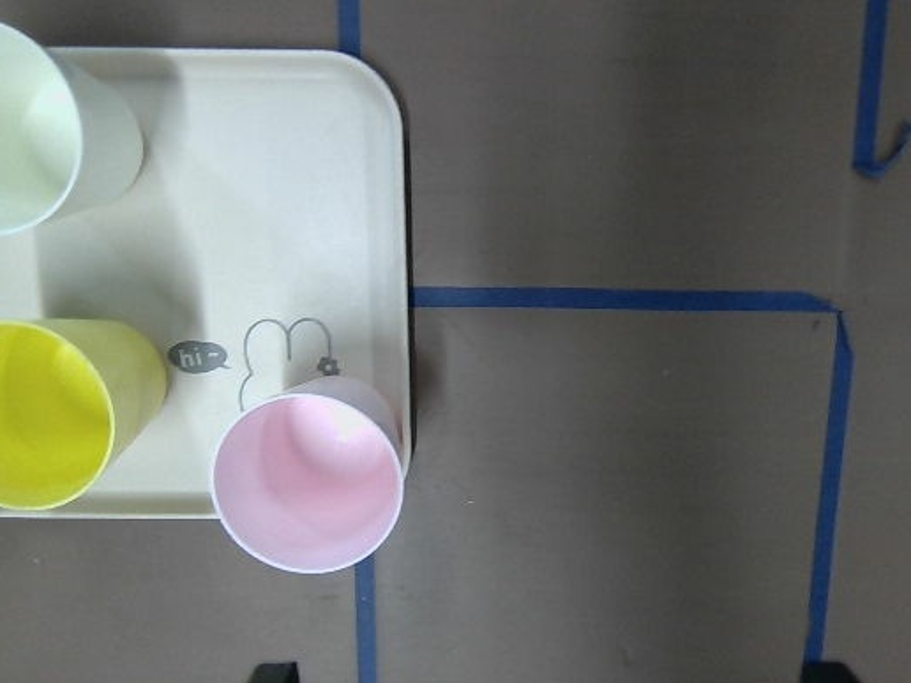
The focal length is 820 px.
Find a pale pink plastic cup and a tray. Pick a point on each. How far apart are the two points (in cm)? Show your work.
Pale pink plastic cup: pixel (306, 486), depth: about 39.9 cm
Tray: pixel (263, 212), depth: about 38.6 cm
Difference in the image plane: about 13.2 cm
Depth difference = 39.9 - 38.6 = 1.3 cm
Total distance = sqrt(difference in the image plane^2 + depth difference^2) = sqrt(13.2^2 + 1.3^2) = 13.3 cm
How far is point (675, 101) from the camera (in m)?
0.38
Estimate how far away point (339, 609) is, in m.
0.43
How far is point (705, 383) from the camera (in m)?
0.41
